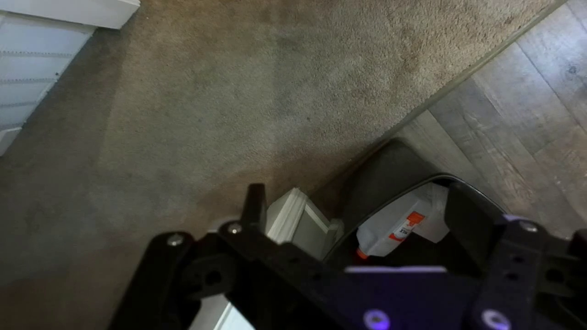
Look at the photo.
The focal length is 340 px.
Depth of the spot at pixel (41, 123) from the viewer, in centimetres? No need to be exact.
133 cm

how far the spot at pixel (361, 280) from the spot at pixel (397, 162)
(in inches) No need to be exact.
29 in

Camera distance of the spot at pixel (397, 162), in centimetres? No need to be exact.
79 cm

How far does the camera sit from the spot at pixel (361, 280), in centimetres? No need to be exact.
10 cm

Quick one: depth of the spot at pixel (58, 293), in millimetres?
1532 mm

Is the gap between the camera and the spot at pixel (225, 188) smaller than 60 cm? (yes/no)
no

